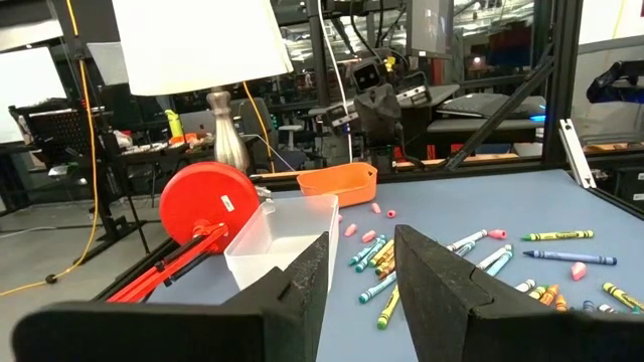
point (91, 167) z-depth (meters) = 2.2
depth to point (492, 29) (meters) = 3.3
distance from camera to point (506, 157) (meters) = 0.8
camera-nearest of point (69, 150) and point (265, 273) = point (265, 273)
